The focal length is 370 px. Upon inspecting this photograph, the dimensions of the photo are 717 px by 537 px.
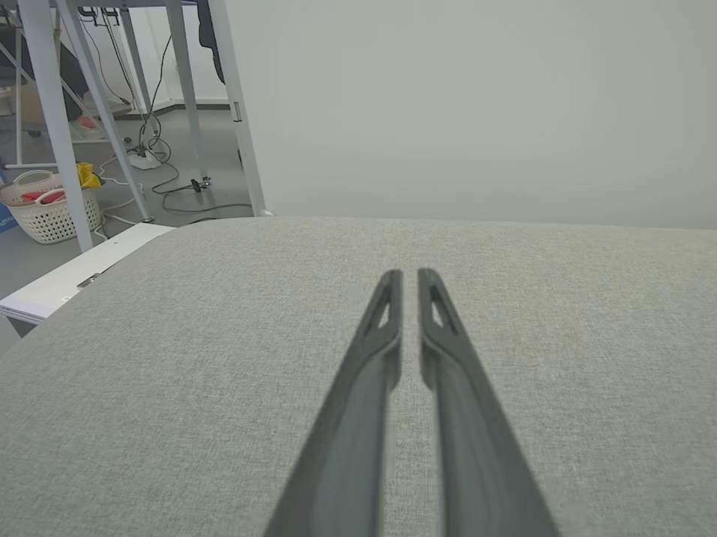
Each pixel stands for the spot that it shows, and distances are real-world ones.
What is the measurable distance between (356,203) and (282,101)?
0.225 m

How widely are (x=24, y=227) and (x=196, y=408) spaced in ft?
4.607

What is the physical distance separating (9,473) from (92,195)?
1.316 metres

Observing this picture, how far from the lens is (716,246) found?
36.4 cm

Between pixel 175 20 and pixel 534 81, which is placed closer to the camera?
pixel 534 81

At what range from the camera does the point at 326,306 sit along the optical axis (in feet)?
1.024

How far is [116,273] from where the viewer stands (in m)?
0.414

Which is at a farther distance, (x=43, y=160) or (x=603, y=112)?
(x=43, y=160)

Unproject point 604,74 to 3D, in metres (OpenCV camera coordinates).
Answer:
(0.373, -0.296, 0.499)

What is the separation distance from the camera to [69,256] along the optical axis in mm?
1178

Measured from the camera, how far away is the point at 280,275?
14.07 inches

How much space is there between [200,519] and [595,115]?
0.682 metres

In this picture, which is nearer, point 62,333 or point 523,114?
point 62,333

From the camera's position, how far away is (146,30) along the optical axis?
2441 mm

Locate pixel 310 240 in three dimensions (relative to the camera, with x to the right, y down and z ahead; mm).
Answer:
(-54, -32, 418)

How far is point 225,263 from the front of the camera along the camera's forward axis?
0.389 metres

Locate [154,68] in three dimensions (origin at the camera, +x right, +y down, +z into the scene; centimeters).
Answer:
(-141.1, -138.6, 256.2)

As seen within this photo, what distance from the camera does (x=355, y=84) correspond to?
592 millimetres

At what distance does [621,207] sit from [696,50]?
0.259m

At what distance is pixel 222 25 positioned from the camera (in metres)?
0.585

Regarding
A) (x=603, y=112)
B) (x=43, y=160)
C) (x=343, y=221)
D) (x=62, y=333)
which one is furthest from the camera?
(x=43, y=160)

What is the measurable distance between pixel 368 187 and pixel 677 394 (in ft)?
1.866

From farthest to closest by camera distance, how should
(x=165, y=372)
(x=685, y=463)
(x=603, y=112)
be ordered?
(x=603, y=112) → (x=165, y=372) → (x=685, y=463)
